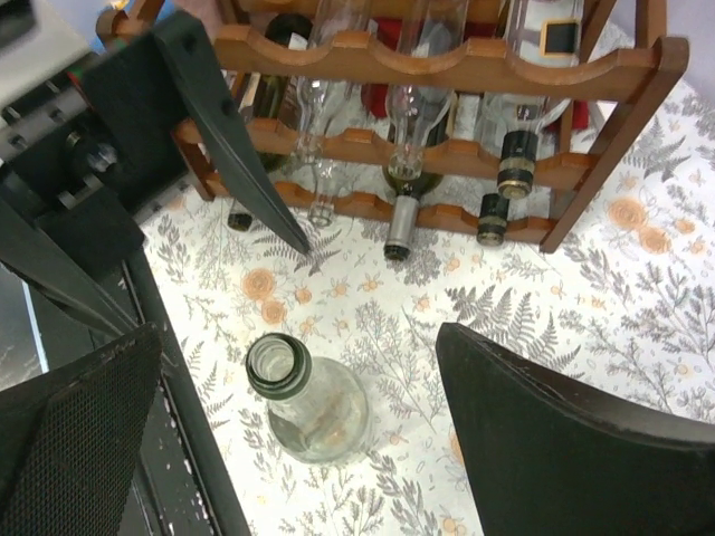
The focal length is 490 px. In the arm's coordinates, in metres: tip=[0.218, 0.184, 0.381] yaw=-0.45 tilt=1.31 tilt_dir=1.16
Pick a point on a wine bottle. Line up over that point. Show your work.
Wine bottle: at (409, 189)
Going straight down, the gripper lands at: (352, 427)
Error right in the image ≈ 0.068 m
Error up in the image ≈ 0.267 m
Image right, in the arm's axes = (cos(yaw), sin(yaw)) = (cos(-0.45), sin(-0.45)) = (0.900, -0.435)
Image up, in the arm's axes = (-sin(yaw), cos(yaw)) = (0.435, 0.900)
Move = error right × image right + error up × image up = 0.068 × (0.900, -0.435) + 0.267 × (0.435, 0.900) = (0.177, 0.211) m
Goal = tip + move = (0.218, 0.184) + (0.177, 0.211) = (0.395, 0.395) m
Distance to move = √(0.177² + 0.211²) = 0.275 m
Lined up to begin with (within 0.02 m)? 0.275 ≥ 0.02, so no
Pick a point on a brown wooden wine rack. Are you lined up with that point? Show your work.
Brown wooden wine rack: at (632, 77)
Going straight down, the gripper lands at: (352, 427)
Error right in the image ≈ 0.203 m
Error up in the image ≈ 0.207 m
Image right, in the arm's axes = (cos(yaw), sin(yaw)) = (cos(-0.45), sin(-0.45)) = (0.900, -0.435)
Image up, in the arm's axes = (-sin(yaw), cos(yaw)) = (0.435, 0.900)
Move = error right × image right + error up × image up = 0.203 × (0.900, -0.435) + 0.207 × (0.435, 0.900) = (0.273, 0.098) m
Goal = tip + move = (0.218, 0.184) + (0.273, 0.098) = (0.491, 0.282) m
Distance to move = √(0.273² + 0.098²) = 0.290 m
Lined up (within 0.02 m)? 0.290 ≥ 0.02, so no
